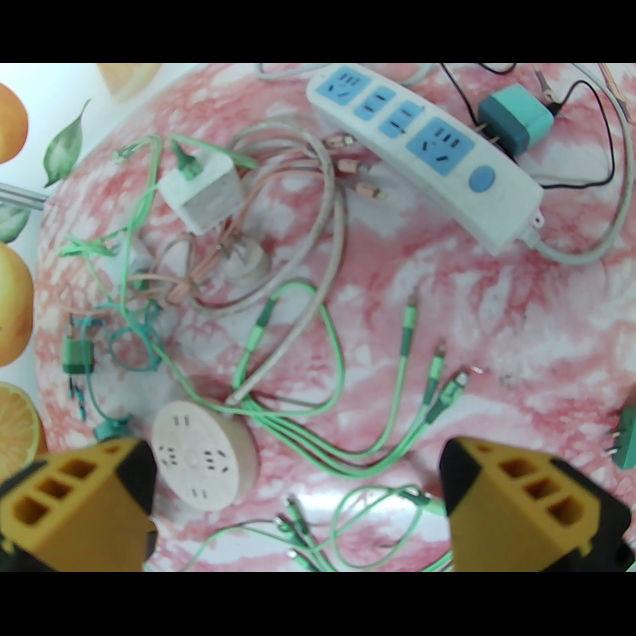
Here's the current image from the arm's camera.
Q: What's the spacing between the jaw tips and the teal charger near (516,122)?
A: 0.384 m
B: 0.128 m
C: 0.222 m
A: C
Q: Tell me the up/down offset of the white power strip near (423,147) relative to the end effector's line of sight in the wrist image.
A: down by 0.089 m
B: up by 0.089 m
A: B
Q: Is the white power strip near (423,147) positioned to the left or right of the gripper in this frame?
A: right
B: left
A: A
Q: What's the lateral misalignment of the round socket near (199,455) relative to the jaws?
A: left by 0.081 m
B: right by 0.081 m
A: A
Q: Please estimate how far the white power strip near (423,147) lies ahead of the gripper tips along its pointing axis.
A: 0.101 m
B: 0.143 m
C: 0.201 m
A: B
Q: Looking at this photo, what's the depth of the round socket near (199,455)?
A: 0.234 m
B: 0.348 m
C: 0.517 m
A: A
